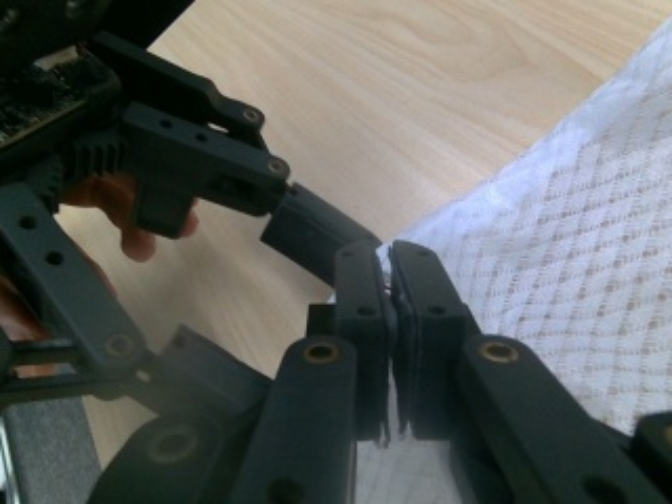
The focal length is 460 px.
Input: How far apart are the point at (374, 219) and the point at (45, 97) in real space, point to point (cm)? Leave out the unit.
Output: 12.1
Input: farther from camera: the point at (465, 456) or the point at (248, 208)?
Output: point at (248, 208)
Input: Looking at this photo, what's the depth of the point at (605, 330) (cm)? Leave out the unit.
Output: 13.3
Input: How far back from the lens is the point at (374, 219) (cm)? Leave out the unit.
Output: 19.3
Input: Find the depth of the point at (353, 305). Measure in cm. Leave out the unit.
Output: 7.8
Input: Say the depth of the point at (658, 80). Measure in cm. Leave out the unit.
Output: 12.9
